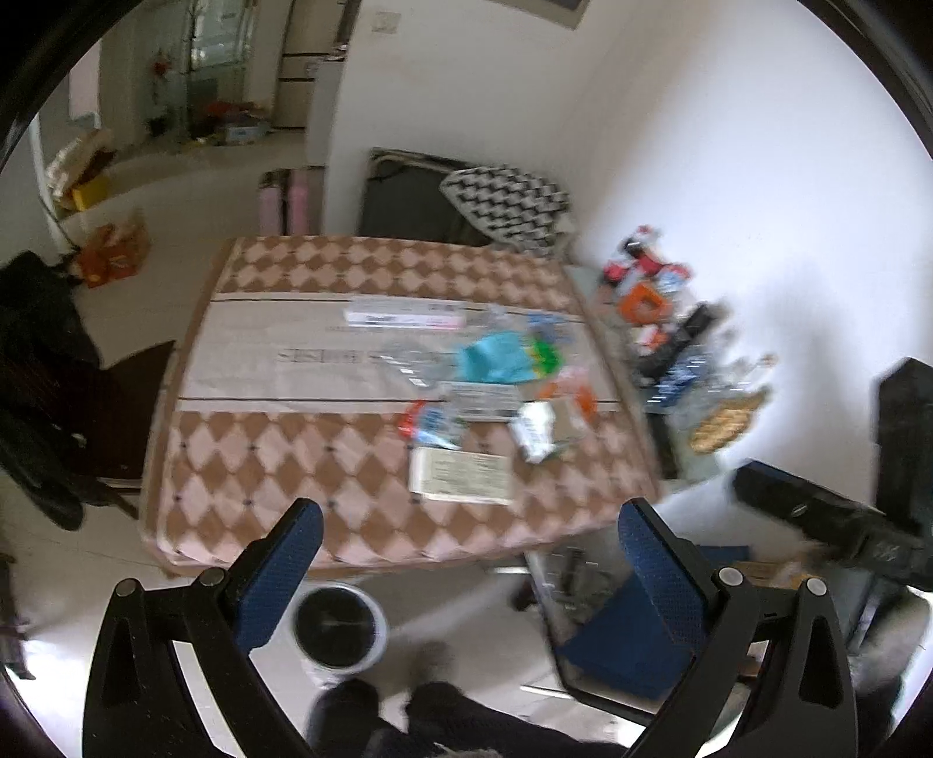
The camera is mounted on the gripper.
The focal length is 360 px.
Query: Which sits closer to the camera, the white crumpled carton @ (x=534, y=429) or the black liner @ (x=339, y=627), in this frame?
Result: the white crumpled carton
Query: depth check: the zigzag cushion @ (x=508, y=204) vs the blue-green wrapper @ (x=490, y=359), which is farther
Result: the zigzag cushion
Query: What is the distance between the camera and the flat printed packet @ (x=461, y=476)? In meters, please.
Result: 0.454 m
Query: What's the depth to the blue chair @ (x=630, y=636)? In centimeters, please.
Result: 57.4 cm
